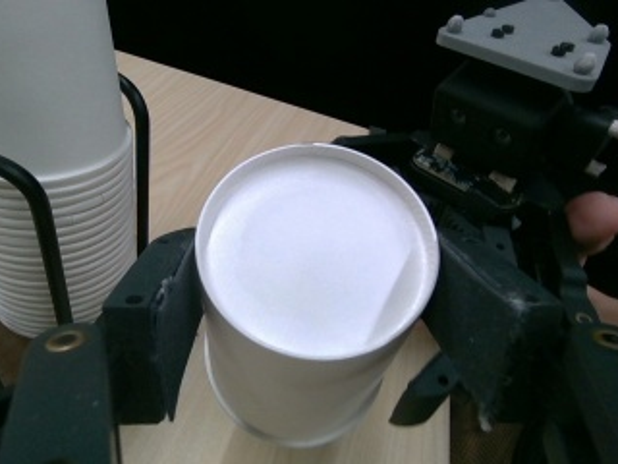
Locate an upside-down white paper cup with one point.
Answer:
[311, 290]
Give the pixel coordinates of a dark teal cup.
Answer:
Not in the image
